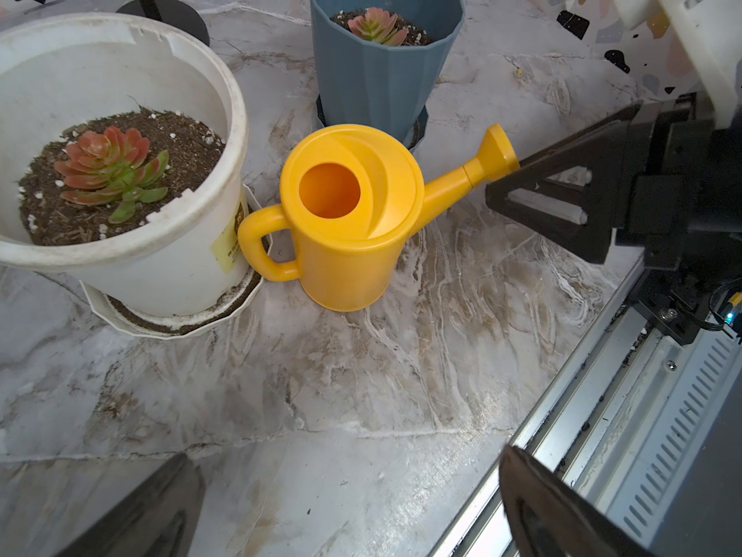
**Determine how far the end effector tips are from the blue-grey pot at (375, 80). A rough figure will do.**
28 cm

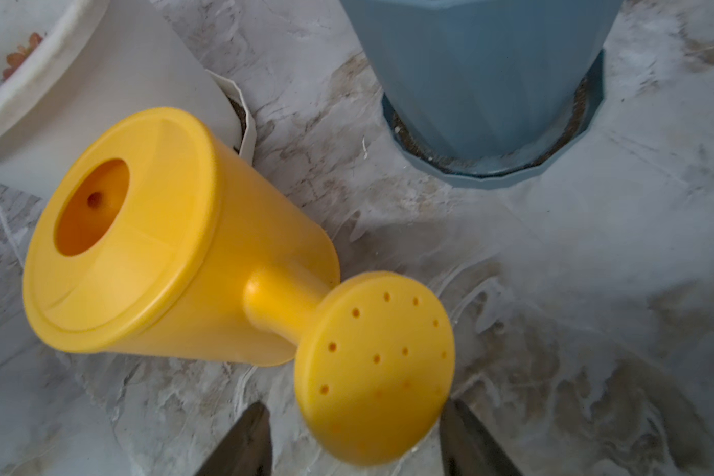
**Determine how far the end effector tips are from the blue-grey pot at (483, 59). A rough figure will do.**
12 cm

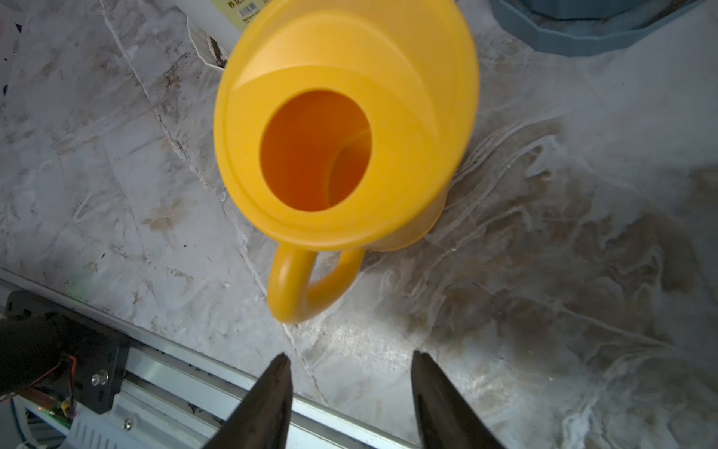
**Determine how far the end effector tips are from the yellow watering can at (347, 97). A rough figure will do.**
9 cm

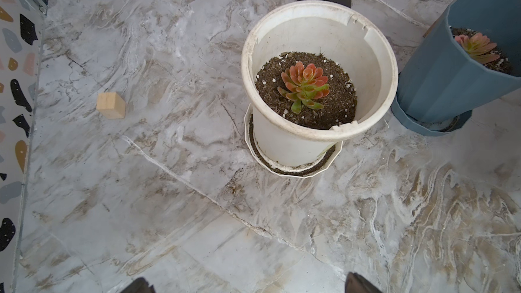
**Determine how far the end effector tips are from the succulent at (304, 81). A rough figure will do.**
22 cm

